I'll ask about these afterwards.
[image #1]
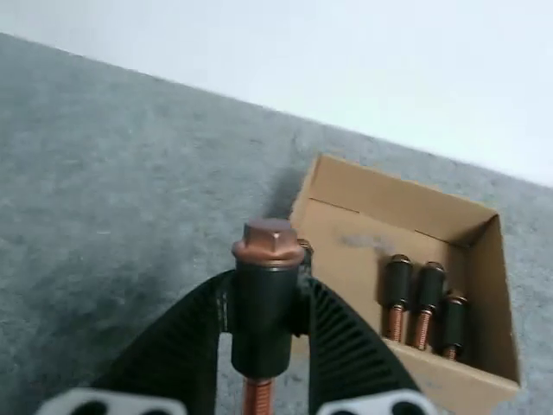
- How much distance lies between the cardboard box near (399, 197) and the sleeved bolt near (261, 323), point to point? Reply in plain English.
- ~24.4cm
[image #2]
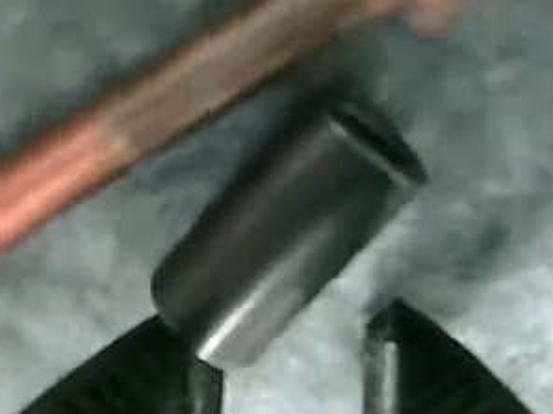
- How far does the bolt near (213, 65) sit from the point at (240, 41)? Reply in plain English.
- approx 0.5cm
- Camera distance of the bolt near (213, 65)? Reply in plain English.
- Approximately 10.5cm.
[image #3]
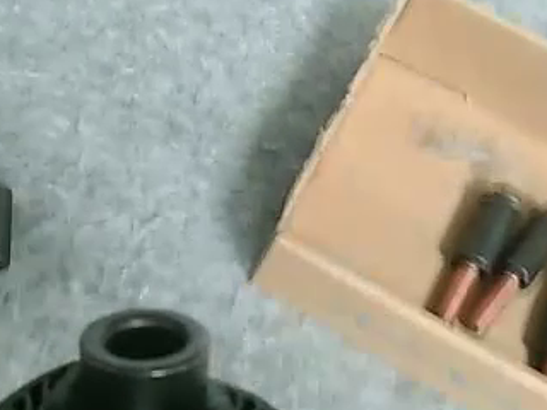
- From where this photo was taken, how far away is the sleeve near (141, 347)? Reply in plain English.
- Somewhere near 11.6cm.
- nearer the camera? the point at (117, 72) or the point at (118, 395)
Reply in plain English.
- The point at (118, 395) is closest.
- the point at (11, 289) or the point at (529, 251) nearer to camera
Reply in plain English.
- Closer: the point at (11, 289)
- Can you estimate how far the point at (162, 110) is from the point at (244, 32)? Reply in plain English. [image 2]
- Approximately 1.5cm.
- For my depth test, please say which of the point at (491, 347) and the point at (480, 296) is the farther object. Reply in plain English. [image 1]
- It's the point at (480, 296).
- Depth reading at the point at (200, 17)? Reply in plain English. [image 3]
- Looks like 39.3cm.
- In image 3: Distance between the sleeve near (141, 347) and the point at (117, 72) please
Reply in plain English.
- I get 27.0cm.
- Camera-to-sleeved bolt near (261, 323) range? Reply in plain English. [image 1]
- Looks like 11.6cm.
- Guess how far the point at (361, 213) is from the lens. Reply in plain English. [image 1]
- Approximately 35.8cm.
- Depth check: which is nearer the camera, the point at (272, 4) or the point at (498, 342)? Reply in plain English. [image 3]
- It's the point at (498, 342).
